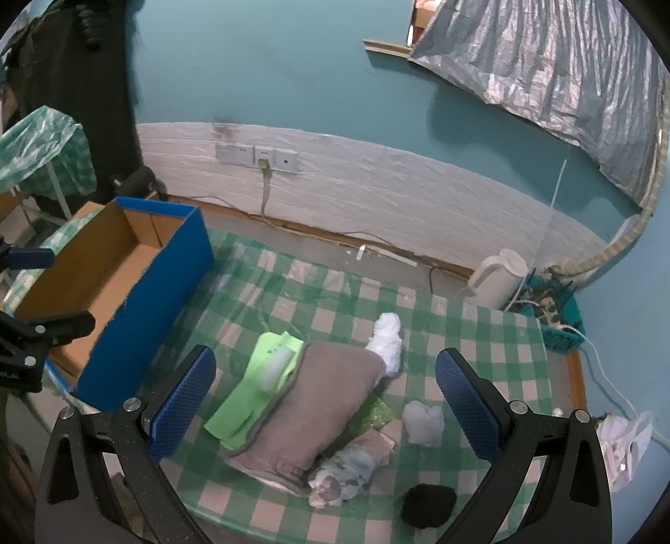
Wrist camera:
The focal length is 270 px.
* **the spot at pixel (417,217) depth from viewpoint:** 894 millimeters
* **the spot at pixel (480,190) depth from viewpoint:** 747 millimeters
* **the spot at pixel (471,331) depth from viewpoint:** 394 millimeters
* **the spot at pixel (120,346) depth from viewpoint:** 219 millimeters
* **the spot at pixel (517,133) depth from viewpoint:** 573 millimeters
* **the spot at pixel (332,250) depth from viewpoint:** 1020 millimeters
